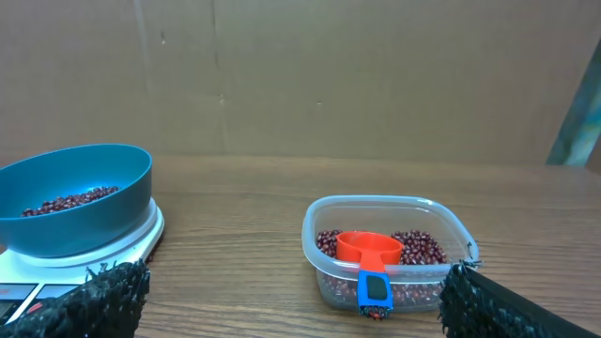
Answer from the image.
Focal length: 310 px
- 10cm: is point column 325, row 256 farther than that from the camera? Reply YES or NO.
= YES.
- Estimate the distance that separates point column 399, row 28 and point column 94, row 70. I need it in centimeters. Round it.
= 57
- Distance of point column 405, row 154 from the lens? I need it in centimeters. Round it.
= 62
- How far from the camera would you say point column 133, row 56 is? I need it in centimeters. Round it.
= 57
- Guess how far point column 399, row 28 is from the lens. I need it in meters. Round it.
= 0.52
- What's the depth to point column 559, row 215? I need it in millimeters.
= 448
